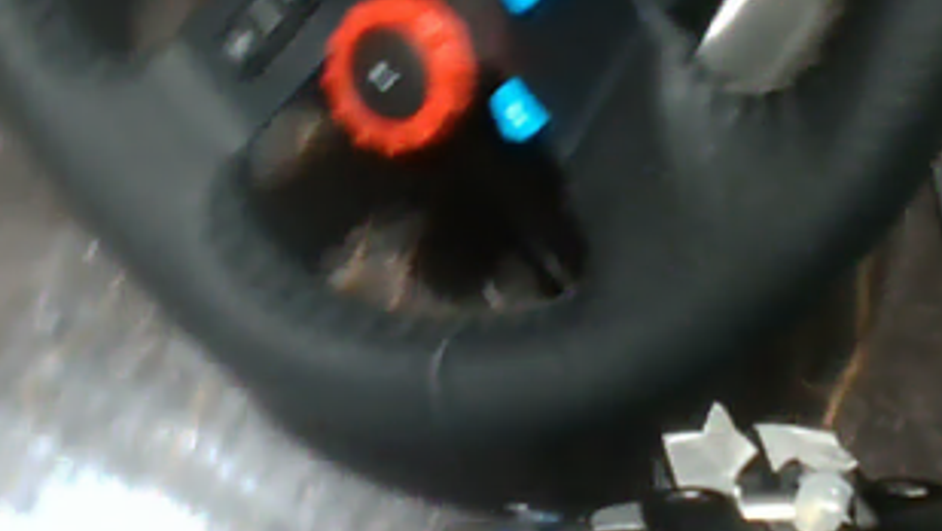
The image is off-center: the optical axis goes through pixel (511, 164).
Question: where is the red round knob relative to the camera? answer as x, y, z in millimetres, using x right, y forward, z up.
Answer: (-25, 312, 20)

